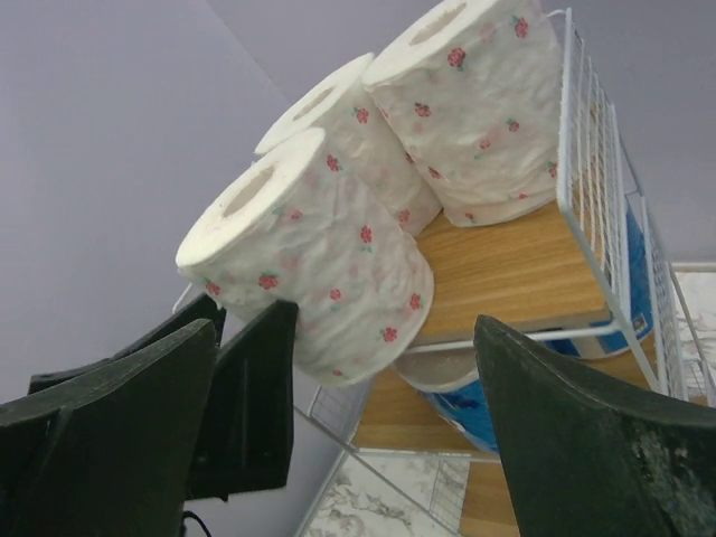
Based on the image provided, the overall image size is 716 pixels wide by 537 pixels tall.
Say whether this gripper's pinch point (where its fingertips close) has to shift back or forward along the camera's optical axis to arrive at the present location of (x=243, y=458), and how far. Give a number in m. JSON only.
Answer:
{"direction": "forward", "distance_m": 0.045}

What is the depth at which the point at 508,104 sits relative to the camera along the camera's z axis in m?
0.231

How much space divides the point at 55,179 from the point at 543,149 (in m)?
0.585

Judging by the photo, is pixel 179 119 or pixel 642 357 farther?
pixel 179 119

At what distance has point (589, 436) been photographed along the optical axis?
0.239 ft

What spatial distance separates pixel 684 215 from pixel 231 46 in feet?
2.389

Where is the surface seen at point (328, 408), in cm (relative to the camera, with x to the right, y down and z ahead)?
(-6.1, 25.9, 82.5)

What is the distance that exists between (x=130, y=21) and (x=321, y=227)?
24.14 inches

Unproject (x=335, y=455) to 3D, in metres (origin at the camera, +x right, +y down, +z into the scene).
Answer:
(-0.049, 0.351, 0.831)

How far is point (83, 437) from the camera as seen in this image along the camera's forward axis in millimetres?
78

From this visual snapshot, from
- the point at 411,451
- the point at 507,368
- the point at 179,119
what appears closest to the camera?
the point at 507,368

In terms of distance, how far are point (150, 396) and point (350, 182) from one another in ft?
0.497

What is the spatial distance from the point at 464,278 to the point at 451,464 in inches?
19.19

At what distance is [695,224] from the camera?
1.936ft

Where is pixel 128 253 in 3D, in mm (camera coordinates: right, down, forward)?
(-326, -25, 611)

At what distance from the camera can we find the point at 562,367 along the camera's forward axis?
0.095 meters

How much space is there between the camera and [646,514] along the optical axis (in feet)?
0.204

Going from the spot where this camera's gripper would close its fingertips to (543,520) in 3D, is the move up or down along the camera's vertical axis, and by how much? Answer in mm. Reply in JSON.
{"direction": "down", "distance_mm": 34}

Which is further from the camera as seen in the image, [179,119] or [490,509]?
[179,119]

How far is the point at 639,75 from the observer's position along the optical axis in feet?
1.607

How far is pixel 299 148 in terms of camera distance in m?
0.232

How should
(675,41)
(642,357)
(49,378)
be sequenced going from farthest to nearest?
1. (675,41)
2. (49,378)
3. (642,357)

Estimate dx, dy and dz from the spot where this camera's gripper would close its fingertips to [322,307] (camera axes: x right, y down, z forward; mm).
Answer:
(-14, -1, 77)

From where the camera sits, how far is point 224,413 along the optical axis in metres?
0.196

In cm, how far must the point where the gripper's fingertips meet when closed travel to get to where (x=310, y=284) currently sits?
7.4

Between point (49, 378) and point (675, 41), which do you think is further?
point (675, 41)

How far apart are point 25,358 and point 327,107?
0.512 m
